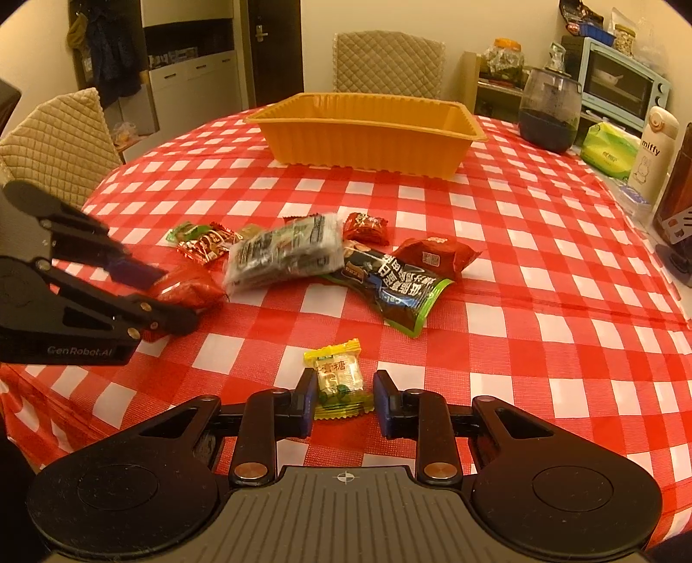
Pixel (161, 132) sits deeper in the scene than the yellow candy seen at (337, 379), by 176.5 centimeters.
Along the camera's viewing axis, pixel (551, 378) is 17.2 centimeters out.
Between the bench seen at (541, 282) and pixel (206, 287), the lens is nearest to pixel (206, 287).
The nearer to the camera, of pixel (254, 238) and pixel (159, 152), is pixel (254, 238).
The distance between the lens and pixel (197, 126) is 226.1 centimeters.
